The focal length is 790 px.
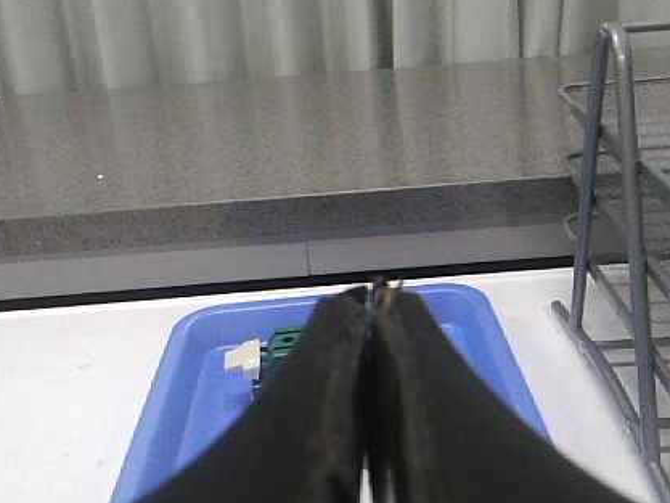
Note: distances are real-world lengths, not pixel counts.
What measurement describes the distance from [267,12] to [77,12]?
31.1 cm

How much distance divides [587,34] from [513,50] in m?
0.125

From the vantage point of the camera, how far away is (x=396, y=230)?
0.762 m

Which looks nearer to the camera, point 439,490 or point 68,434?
point 439,490

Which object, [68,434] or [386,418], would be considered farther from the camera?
[68,434]

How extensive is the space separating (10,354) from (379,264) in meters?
0.341

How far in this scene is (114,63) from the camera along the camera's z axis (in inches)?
50.70

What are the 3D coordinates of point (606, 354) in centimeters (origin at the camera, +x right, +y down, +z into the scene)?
(20.5, 7.7, 60.3)

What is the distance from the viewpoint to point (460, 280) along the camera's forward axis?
2.503ft

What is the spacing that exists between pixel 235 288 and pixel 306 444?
0.722 meters

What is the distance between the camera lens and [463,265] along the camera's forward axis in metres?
0.783

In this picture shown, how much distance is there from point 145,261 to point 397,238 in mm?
246

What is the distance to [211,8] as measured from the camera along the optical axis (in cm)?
124.7

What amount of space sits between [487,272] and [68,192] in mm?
432

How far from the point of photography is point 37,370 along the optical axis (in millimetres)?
686

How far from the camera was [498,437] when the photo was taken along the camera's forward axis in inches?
3.15

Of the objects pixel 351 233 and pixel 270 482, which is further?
pixel 351 233

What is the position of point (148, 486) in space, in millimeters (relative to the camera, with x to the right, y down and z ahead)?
(-113, 141, 506)

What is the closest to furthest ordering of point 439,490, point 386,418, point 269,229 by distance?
point 439,490
point 386,418
point 269,229

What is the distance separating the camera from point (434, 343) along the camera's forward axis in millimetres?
103

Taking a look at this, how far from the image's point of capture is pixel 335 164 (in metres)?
0.825

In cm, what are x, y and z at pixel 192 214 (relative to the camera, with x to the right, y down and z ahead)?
(-13.5, -3.5, 75.2)

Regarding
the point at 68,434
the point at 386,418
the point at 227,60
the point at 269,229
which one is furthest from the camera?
the point at 227,60
